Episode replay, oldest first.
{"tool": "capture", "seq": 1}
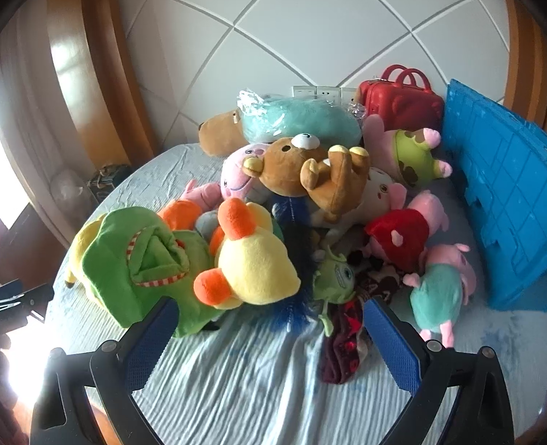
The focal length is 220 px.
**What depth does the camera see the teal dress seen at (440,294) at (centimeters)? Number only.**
23.5

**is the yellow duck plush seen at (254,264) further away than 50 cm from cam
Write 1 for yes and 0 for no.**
0

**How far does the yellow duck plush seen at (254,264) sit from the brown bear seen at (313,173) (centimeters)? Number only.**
15.1

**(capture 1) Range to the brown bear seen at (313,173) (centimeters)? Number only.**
28.8

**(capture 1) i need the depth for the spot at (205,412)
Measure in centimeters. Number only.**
22.7

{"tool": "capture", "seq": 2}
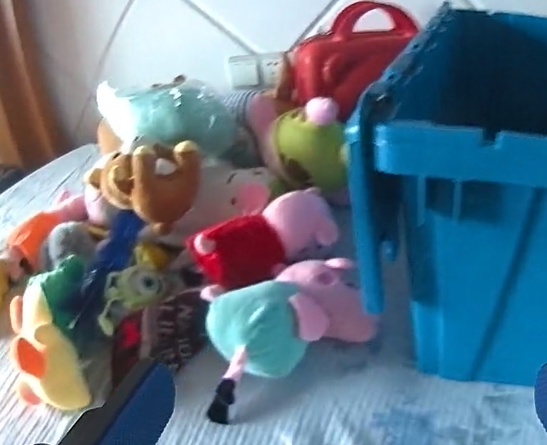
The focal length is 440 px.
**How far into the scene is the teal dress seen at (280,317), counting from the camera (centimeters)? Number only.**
44.6

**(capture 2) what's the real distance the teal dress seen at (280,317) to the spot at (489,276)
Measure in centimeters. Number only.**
21.9

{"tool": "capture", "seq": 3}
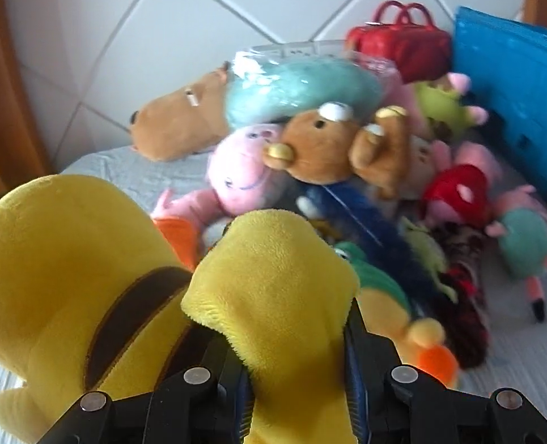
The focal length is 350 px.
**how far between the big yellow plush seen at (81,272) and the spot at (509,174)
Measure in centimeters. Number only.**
75.7

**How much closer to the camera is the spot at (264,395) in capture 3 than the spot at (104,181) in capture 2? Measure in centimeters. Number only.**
54.1

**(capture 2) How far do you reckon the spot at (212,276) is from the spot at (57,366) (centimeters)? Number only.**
22.4

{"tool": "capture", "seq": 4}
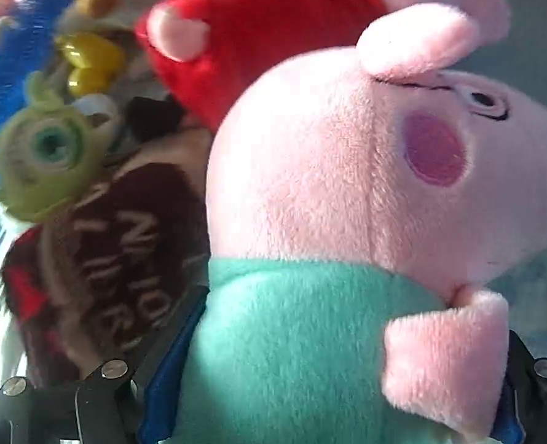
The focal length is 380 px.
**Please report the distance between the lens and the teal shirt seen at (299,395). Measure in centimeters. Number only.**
7.2

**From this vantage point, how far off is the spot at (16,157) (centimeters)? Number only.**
17.0

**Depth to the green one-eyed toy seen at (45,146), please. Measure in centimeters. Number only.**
17.6

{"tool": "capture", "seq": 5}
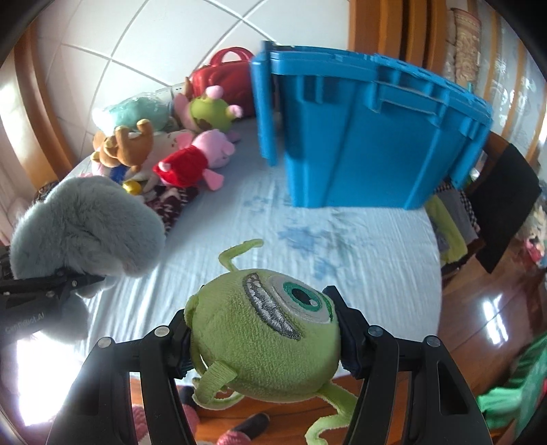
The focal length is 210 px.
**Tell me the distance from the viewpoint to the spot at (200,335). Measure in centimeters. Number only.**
7.3

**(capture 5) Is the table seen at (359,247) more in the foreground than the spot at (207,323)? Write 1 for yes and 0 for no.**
0

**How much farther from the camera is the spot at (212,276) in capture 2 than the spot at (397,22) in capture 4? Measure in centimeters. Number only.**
45.1

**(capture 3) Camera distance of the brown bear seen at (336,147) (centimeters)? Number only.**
42.2

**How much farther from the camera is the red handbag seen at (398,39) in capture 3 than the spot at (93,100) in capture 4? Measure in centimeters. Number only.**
41.1

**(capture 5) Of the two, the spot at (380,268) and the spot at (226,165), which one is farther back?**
spot at (226,165)

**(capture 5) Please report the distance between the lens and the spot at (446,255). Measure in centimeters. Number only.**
56.4

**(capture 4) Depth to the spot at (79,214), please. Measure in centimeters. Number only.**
16.5

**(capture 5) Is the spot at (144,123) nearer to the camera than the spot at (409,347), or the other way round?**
spot at (409,347)

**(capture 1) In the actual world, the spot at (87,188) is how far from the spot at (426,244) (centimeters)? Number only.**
161.0

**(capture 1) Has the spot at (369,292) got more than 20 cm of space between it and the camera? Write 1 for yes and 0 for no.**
1

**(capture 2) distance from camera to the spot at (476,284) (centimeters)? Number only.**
31.8

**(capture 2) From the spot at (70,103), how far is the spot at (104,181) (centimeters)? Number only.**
80.4

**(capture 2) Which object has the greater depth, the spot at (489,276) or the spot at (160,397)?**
spot at (489,276)

